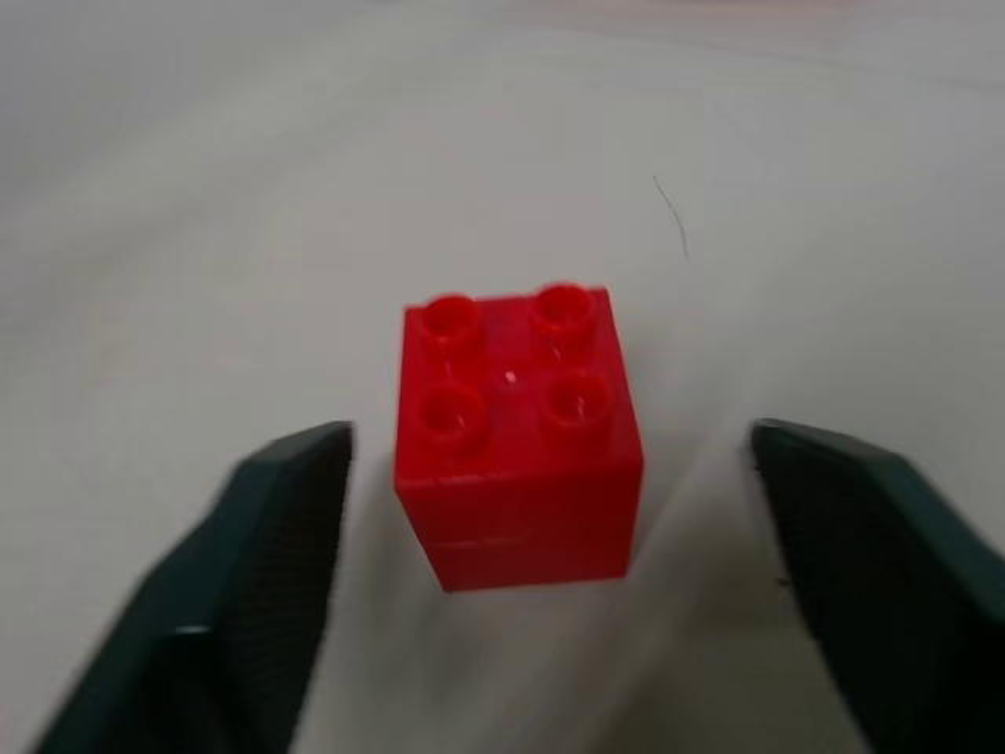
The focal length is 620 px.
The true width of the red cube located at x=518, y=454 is 0.029 m.
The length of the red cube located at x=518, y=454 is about 0.042 m.
